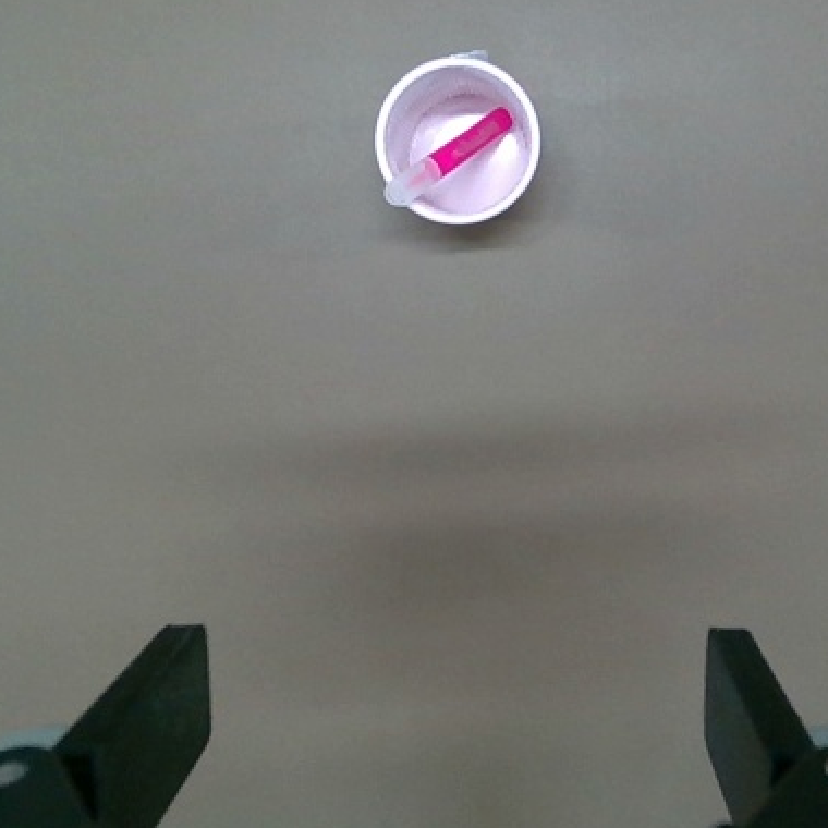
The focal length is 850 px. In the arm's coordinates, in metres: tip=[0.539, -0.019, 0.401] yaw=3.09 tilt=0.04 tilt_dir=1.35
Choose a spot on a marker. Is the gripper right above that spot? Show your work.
Marker: pixel (463, 153)
Spot straight below the gripper: (504, 341)
Gap right in the picture ~ -0.020 m
Gap up in the picture ~ 0.120 m
Picture right, in the arm's axes = (cos(yaw), sin(yaw)) = (cos(3.09), sin(3.09)) = (-0.999, 0.052)
Picture up, in the arm's axes = (-sin(yaw), cos(yaw)) = (-0.052, -0.999)
Move = gap right * picture right + gap up * picture up = -0.020 * (-0.999, 0.052) + 0.120 * (-0.052, -0.999) = (0.014, -0.121) m
Goal = tip + move = (0.539, -0.019) + (0.014, -0.121) = (0.553, -0.140) m
Distance to move = sqrt(0.014**2 + (-0.121)**2) = 0.122 m
Lined up (within 0.02 m)? 0.122 >= 0.02, so no
